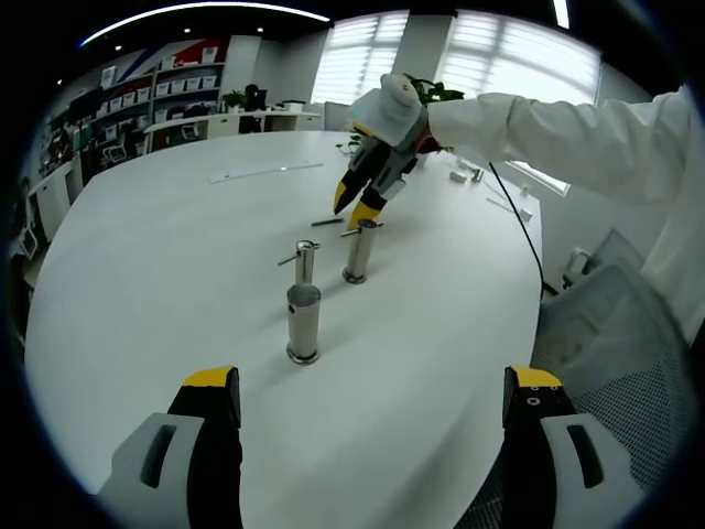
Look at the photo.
1. Of the surface at (284, 425) and the surface at (299, 393), is the latter farther from the camera? Write 1 for yes and 0 for no.
1
2. Which of the surface at (477, 377) and the surface at (179, 342) is the camera farther from? Tell me briefly.
That's the surface at (477, 377).
3. Which one's further back, the surface at (274, 110) or the surface at (215, 322)? Tell me briefly.
My answer is the surface at (274, 110).
4. Can you tell how far the surface at (316, 336) is from the camera? [cm] A rough figure will do. Tell me briefly.
15 centimeters from the camera.
5. How far is the surface at (284, 425) away from the surface at (299, 393)? [cm] A rough figure will do. Tell me briefly.
approx 3 centimeters
